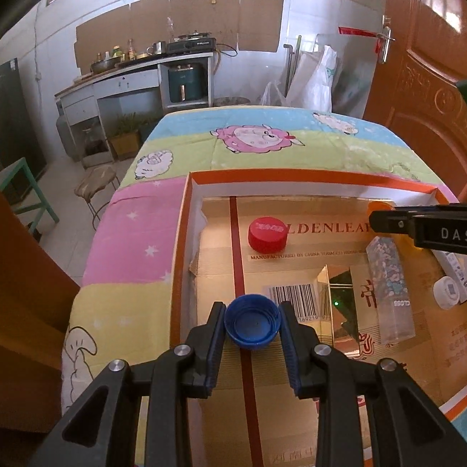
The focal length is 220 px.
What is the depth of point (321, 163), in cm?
25.8
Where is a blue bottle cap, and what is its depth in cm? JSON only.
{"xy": [252, 320], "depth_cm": 11.7}
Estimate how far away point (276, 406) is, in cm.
10.5
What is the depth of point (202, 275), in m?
0.152
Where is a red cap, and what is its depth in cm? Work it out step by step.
Pixel: (268, 232)
Edges: (248, 235), (287, 235)
Size in pixels = 287 - 248 = 39 px
Physical size ≈ 2.9 cm
Distance = focal length · physical size / size in pixels = 220 · 2.9 / 39 = 16.4 cm
